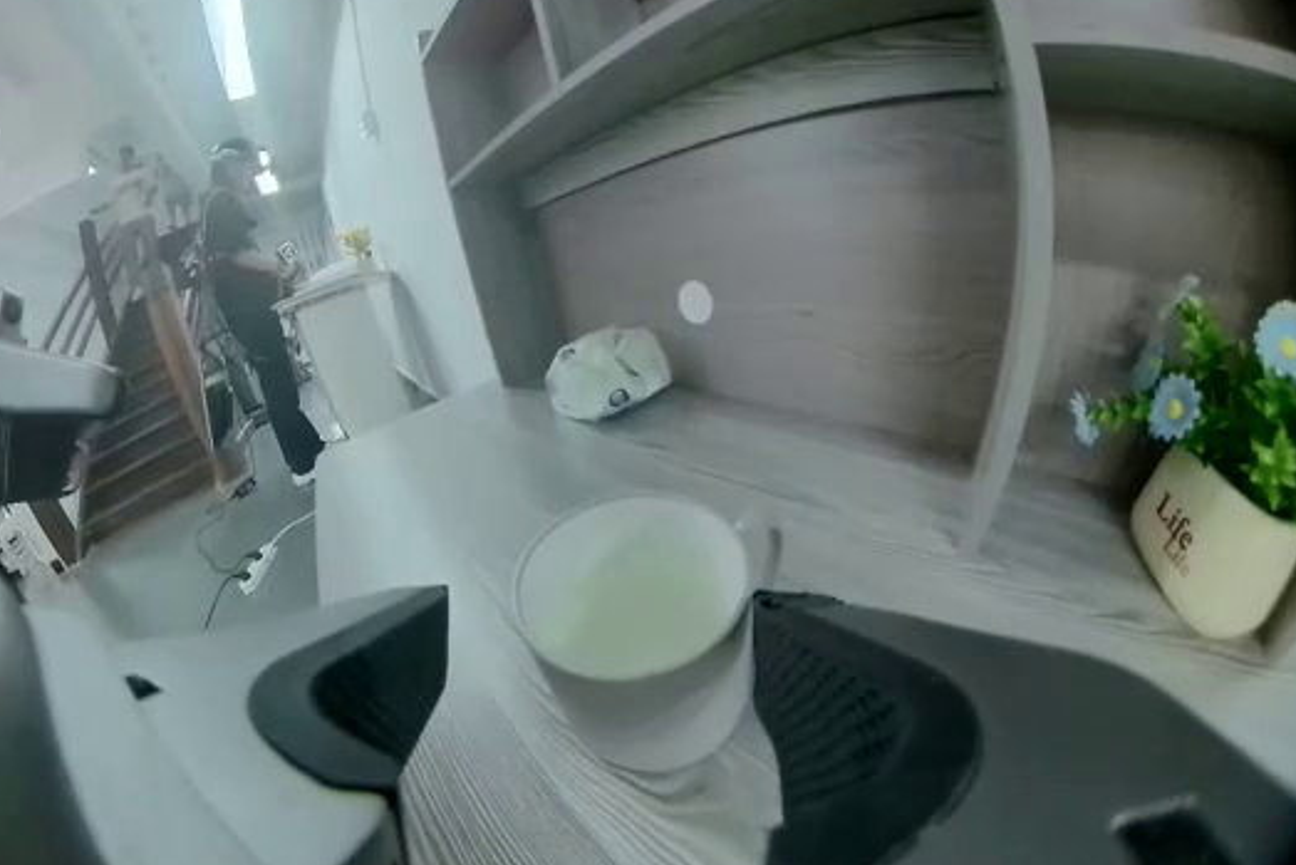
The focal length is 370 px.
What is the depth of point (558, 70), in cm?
25.8
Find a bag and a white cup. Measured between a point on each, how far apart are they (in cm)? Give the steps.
Bag: at (613, 368), depth ≈ 43.6 cm
White cup: at (630, 598), depth ≈ 11.2 cm
Gap in the image plane ≈ 11.0 cm
Depth gap = 43.6 - 11.2 = 32.4 cm
Straight-line distance = sqrt(gap in the image plane^2 + depth gap^2) = sqrt(11.0^2 + 32.4^2) = 34.2 cm
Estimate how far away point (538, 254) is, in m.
0.614
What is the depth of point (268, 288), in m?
1.167
